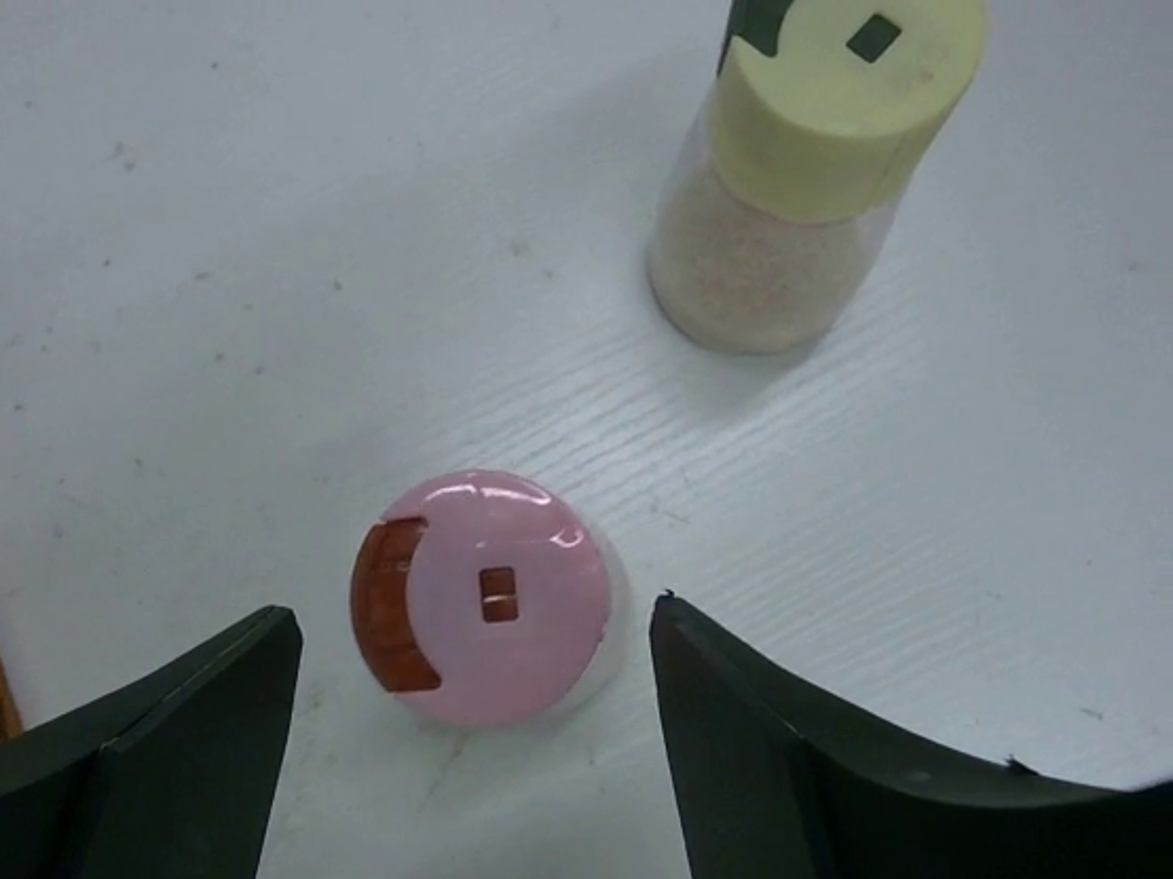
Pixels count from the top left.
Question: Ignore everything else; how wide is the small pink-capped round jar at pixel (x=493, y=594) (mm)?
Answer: 49

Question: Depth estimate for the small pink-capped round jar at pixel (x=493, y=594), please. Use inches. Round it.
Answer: 6

